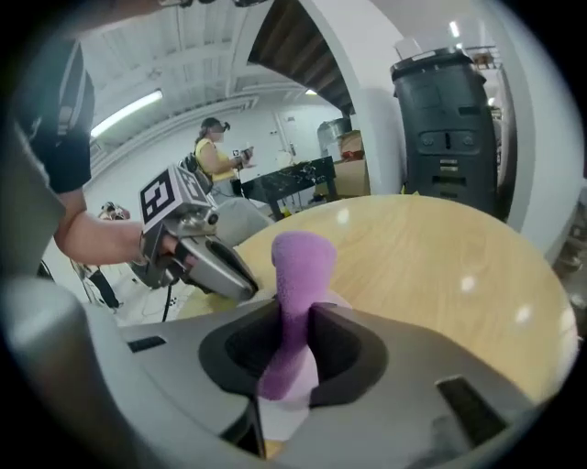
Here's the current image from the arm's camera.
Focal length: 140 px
What is the distance between the camera and the spot at (178,229)? Answer: The depth is 130mm.
What is the distance between the camera and the spot at (315,238)? Answer: The depth is 106mm.
What is the distance between the camera and the spot at (249,212)? Answer: The depth is 711mm.
What is the distance between the camera and the spot at (302,163)? Answer: The depth is 708mm.
